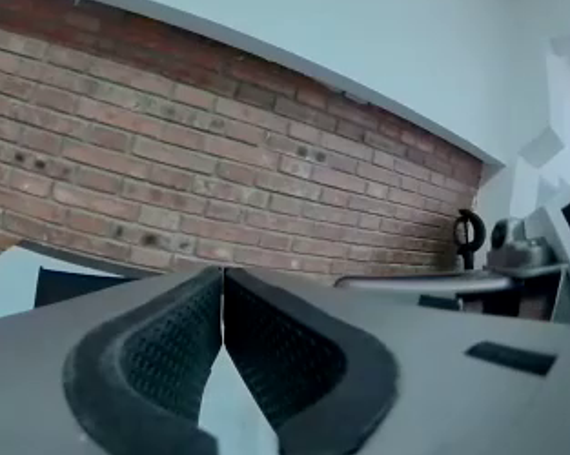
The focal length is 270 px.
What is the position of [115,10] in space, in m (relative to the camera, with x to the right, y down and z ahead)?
(-0.426, -0.542, 0.462)

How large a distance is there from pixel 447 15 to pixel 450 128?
467mm

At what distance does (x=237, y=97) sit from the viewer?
0.696 metres

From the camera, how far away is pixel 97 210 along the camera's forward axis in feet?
1.999

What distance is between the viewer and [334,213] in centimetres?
96.0

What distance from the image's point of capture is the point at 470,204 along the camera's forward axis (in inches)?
55.78

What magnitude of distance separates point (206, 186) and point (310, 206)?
1.134ft

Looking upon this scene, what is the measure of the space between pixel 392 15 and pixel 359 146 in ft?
1.512

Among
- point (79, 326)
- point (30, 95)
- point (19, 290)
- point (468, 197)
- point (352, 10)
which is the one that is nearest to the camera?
point (79, 326)

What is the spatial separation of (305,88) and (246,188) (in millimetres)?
364

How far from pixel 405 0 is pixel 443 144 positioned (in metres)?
0.663

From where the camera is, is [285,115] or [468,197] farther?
[468,197]

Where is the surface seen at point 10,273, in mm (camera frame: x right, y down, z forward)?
(-534, 143, 410)

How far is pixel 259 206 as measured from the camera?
0.820 metres

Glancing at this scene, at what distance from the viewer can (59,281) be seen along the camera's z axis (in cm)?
39.0

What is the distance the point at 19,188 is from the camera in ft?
1.628

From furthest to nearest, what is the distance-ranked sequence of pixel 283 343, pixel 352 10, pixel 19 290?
pixel 352 10 → pixel 19 290 → pixel 283 343

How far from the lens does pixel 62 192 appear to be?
1.818 ft

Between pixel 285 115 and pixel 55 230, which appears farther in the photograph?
pixel 285 115

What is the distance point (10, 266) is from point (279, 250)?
719mm

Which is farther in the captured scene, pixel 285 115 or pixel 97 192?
pixel 285 115

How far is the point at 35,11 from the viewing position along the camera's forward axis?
36.2 centimetres

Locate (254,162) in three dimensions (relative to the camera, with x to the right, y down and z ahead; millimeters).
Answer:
(-86, -182, 774)
